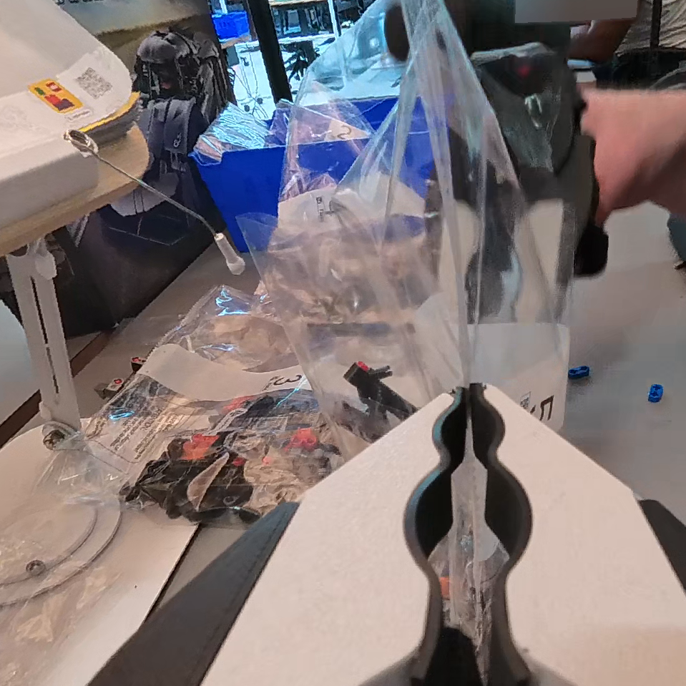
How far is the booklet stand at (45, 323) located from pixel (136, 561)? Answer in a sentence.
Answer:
The distance of the booklet stand at (45, 323) from pixel (136, 561) is about 13.5 centimetres.
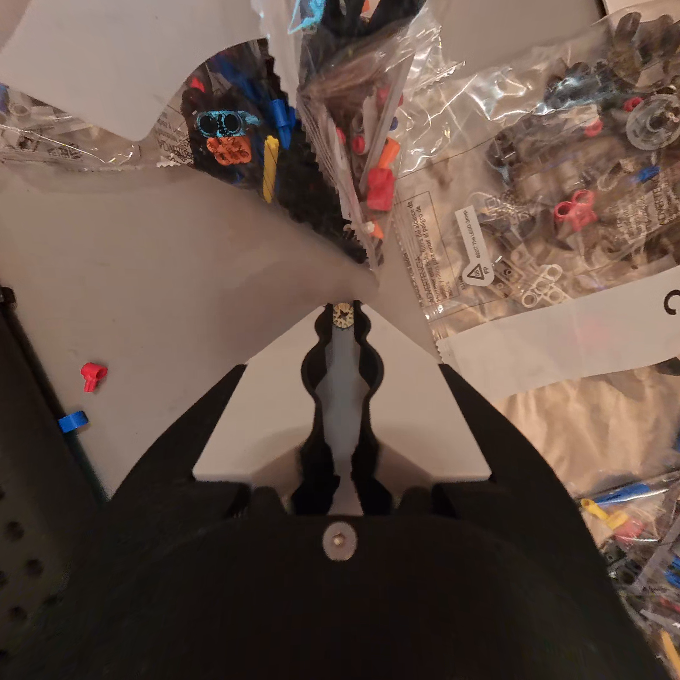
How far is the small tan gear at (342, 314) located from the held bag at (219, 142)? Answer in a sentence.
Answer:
The distance of the small tan gear at (342, 314) from the held bag at (219, 142) is about 8.8 centimetres.
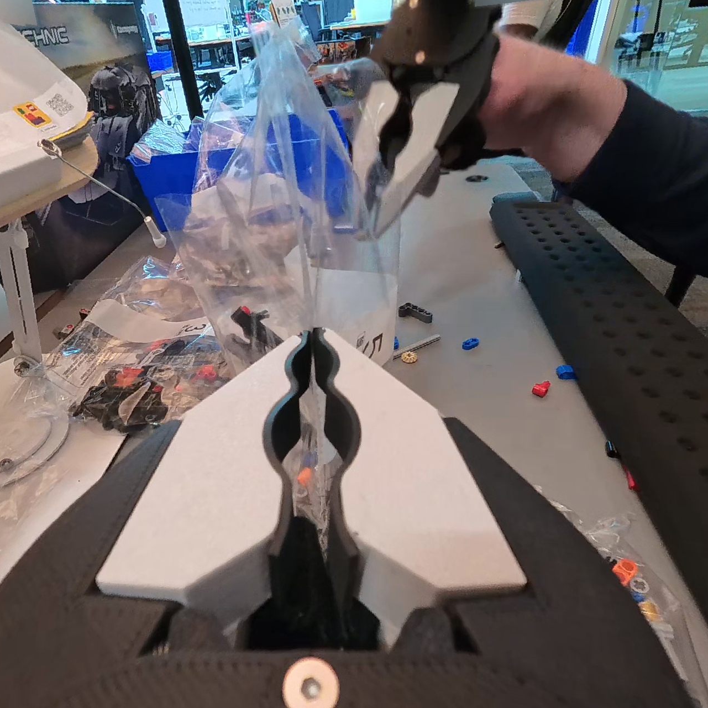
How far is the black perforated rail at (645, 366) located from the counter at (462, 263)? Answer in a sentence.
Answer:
The distance of the black perforated rail at (645, 366) from the counter at (462, 263) is about 23.0 centimetres.
